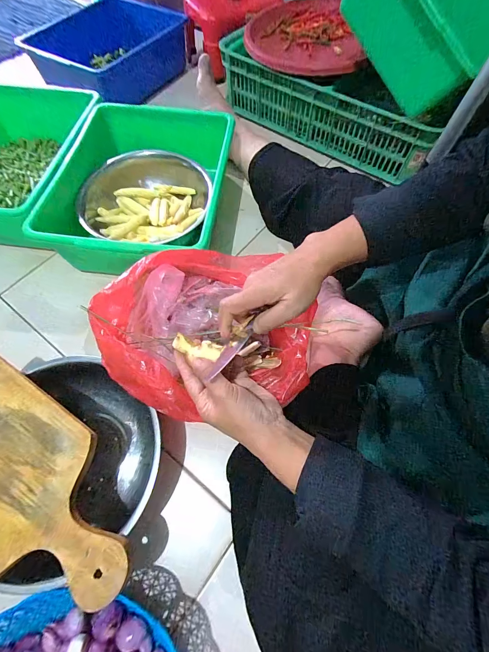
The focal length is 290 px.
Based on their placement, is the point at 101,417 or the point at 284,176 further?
the point at 284,176

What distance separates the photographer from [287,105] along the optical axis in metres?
0.72

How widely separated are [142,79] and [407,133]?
0.78m

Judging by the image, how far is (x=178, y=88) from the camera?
36.22 inches

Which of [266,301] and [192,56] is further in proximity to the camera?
[192,56]

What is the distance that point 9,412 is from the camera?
0.37 meters

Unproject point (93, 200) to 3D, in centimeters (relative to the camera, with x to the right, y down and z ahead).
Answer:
(-35.2, -29.2, 67.1)

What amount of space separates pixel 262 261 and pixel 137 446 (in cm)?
34.3

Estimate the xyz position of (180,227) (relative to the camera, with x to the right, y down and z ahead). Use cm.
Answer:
(-13.0, -19.9, 58.4)

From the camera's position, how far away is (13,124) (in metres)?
0.72

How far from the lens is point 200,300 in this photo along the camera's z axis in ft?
1.46

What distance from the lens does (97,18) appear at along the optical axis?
885mm

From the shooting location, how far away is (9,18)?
1.12 m

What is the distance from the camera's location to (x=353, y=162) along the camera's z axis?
723 mm

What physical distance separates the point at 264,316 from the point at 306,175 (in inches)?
15.89

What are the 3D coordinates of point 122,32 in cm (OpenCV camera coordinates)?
(-38.9, -93.6, 92.1)

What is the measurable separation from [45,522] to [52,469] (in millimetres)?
54

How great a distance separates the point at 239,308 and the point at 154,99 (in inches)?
37.56

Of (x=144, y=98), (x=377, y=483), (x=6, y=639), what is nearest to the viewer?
(x=377, y=483)

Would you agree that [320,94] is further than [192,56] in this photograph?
No

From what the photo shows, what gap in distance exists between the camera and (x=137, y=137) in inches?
28.11

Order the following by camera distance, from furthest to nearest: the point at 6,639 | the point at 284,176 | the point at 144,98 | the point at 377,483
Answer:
the point at 144,98, the point at 284,176, the point at 6,639, the point at 377,483

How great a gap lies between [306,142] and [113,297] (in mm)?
679
